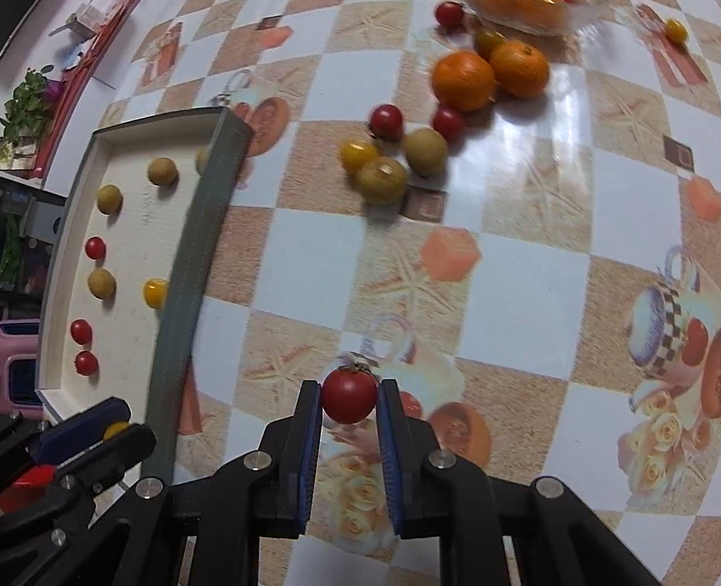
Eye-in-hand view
<question>What's the straight distance from point (184, 171) over to the round red cherry tomato @ (348, 393)? Use inches.</question>
<answer>9.2</answer>
<question>Depth of point (270, 571) from the viewer? Use inches.</question>
<answer>7.5</answer>
<question>I'd like the distance from the camera to the round red cherry tomato @ (348, 393). Use inches.</question>
<answer>4.6</answer>
<question>Looking at this photo, is point (56, 214) or point (184, 171) farther from where the picture was taken?</question>
<answer>point (56, 214)</answer>
<question>How much distance separates the camera from point (320, 469)? Use inches.</question>
<answer>7.6</answer>
<question>Is point (235, 52) or is point (336, 185) the farther one from the camera?</question>
<answer>point (235, 52)</answer>
<question>What's the camera depth reading for point (148, 325)? Use inches.</question>
<answer>9.6</answer>
<question>Length of the straight line joining point (270, 571) and point (336, 185)? Use inches.</question>
<answer>10.5</answer>
